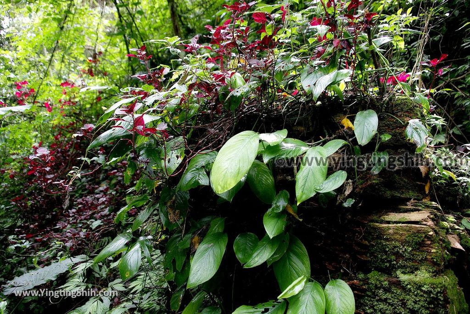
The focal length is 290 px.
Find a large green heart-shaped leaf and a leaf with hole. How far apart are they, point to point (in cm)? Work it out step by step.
Large green heart-shaped leaf: pixel (234, 161), depth: about 75.0 cm
Leaf with hole: pixel (113, 247), depth: about 109.3 cm
Gap across the image: about 55.5 cm
Depth gap = 109.3 - 75.0 = 34.3 cm
Straight-line distance = sqrt(gap across the image^2 + depth gap^2) = sqrt(55.5^2 + 34.3^2) = 65.2 cm
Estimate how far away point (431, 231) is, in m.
0.900
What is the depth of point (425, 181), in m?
1.063
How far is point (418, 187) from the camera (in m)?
1.044
